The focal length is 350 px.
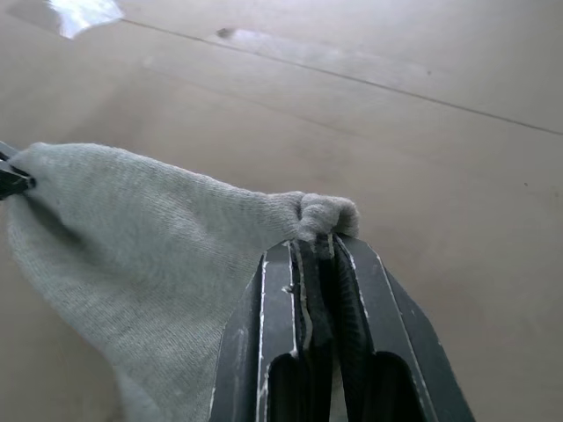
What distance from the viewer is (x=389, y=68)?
19.1cm

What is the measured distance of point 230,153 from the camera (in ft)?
0.640

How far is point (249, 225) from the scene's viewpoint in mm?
108

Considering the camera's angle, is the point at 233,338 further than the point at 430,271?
No

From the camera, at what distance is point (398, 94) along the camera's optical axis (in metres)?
0.181

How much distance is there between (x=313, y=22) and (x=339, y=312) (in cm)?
21.5

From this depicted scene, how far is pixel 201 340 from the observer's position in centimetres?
10.5

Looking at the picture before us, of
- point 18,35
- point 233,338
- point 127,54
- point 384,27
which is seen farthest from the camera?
point 18,35

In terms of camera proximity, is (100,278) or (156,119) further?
(156,119)

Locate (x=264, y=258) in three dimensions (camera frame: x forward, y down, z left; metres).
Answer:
(0.080, 0.011, 0.004)

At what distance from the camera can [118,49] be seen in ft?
0.930

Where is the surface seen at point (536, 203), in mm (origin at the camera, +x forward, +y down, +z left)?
(137, -2, -103)

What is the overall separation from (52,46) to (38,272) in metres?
0.275

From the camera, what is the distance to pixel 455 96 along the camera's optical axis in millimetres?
170

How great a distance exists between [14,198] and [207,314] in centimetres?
12.7

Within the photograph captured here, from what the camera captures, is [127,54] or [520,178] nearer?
[520,178]

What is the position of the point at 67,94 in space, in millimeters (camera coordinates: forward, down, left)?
(274, -93, 174)

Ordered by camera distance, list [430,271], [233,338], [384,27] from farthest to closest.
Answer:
[384,27] → [430,271] → [233,338]

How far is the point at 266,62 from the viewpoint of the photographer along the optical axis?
0.733 ft

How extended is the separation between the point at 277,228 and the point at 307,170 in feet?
0.259

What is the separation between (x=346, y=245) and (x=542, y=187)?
109 mm

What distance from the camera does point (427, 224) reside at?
5.70 inches

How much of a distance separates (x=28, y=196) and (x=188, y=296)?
4.27 inches
